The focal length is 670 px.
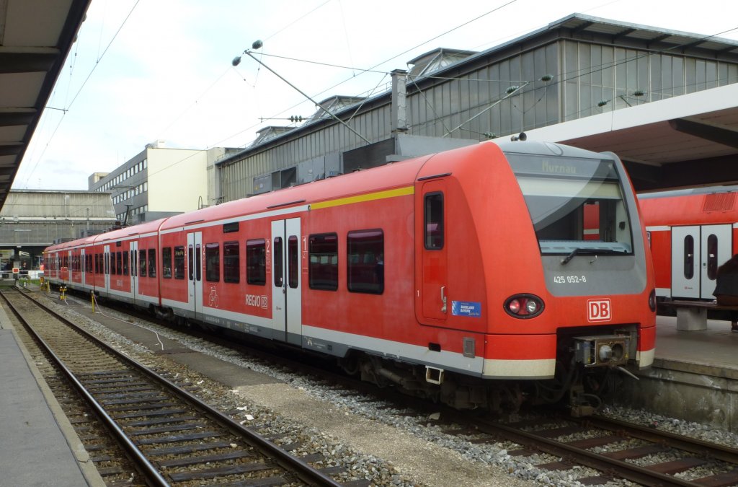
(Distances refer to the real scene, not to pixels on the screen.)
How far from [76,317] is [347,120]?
2216 cm

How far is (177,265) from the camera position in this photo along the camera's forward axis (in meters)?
16.7

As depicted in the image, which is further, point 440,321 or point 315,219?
point 315,219

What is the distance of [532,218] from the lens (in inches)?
270

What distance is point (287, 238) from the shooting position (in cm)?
1069

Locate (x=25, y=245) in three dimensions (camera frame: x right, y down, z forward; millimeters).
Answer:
(-35477, 223, 68875)

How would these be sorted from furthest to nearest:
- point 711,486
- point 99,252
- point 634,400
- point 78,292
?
point 78,292 → point 99,252 → point 634,400 → point 711,486

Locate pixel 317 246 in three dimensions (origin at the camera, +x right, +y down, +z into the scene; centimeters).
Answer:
(-75, 4, 970)

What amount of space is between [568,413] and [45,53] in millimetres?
7578

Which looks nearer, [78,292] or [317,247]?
[317,247]

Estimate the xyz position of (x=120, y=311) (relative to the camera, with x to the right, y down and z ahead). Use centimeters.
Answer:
(-945, 258, 2538)

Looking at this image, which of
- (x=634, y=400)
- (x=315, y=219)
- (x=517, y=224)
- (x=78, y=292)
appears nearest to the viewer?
(x=517, y=224)

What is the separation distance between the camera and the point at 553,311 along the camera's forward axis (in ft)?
21.7

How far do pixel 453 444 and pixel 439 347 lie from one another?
1.00 metres

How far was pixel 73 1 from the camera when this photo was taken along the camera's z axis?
6648mm

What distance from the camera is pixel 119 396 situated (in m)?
9.66

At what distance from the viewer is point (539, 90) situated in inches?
1192

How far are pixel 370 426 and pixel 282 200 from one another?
15.7 ft

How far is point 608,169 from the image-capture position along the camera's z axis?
25.1 ft

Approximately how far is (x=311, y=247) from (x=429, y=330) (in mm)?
3121

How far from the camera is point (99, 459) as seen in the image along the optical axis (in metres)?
6.66

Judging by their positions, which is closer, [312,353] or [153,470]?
[153,470]

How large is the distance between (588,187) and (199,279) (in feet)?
33.1
